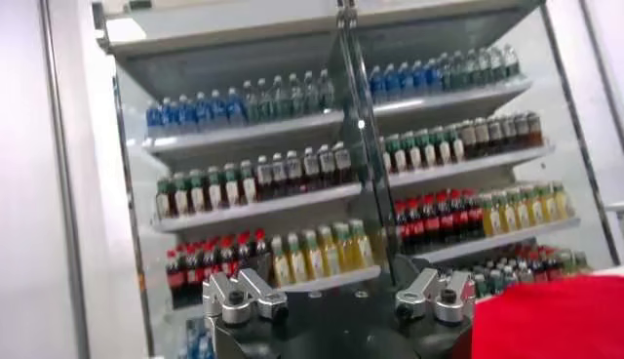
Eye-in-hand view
How far from the camera would you say the surface at (x=211, y=196) is? Report lengths in m. Digits only.
Answer:
1.34
How far from the camera would you say the surface at (x=422, y=88) is? Report lengths in m. Digits only.
Answer:
1.53
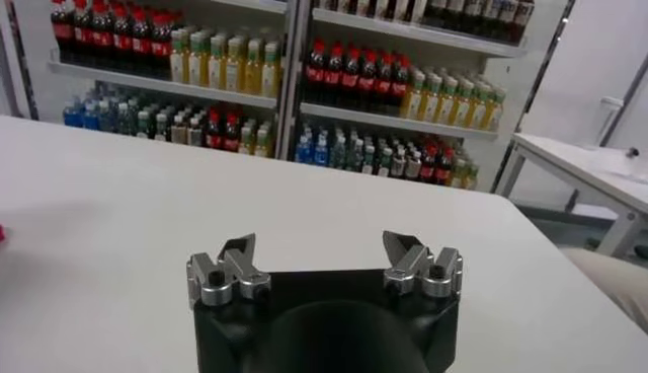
How far from the camera would you say the surface at (x=98, y=89) is? Report lengths in m. Digits only.
Answer:
1.63
How far from the camera would you say the surface at (x=325, y=265) is? Report lengths in m. Digits only.
Answer:
0.41
